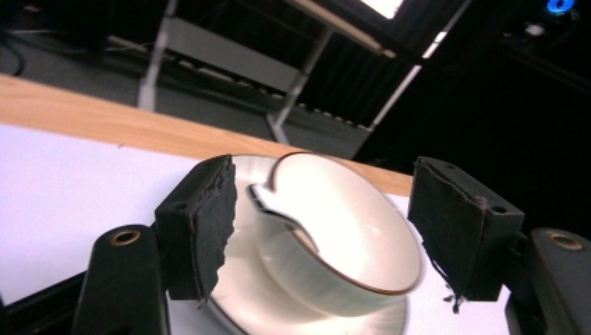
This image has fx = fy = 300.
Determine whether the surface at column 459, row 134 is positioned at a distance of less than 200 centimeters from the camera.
yep

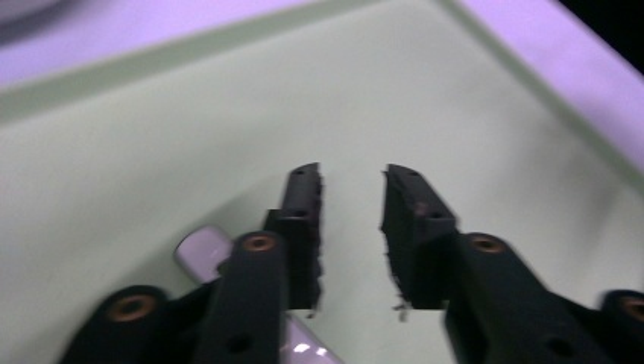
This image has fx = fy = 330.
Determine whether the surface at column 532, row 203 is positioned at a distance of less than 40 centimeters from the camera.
yep

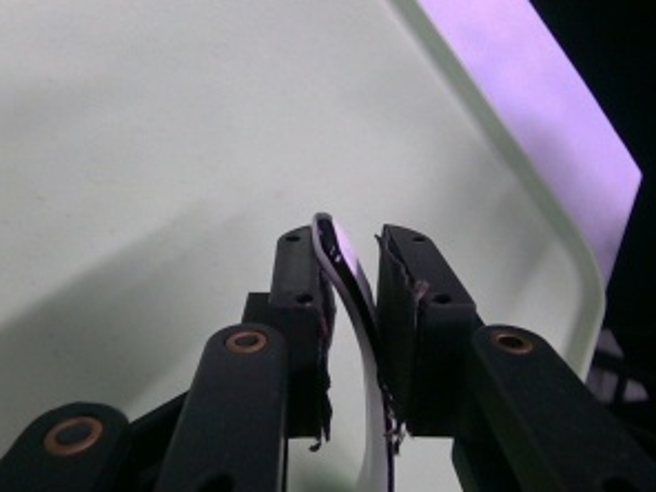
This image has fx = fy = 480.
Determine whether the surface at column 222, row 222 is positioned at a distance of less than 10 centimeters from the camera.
nope

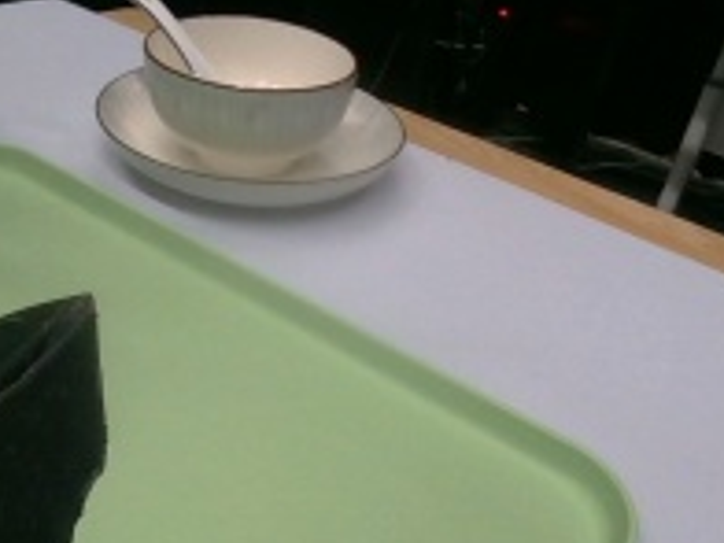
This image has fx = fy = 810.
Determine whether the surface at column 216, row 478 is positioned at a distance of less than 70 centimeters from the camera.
yep

